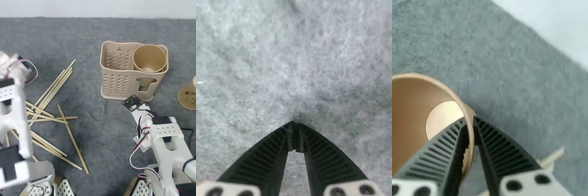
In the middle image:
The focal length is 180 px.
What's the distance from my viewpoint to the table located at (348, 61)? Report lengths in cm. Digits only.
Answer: 10
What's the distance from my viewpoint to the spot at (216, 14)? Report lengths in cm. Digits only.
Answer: 10
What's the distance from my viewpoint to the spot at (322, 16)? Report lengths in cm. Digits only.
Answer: 9
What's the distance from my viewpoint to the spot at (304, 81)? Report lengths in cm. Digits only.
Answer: 11
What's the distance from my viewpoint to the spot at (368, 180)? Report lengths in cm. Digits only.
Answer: 8
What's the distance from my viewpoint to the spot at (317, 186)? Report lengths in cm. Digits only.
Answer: 8
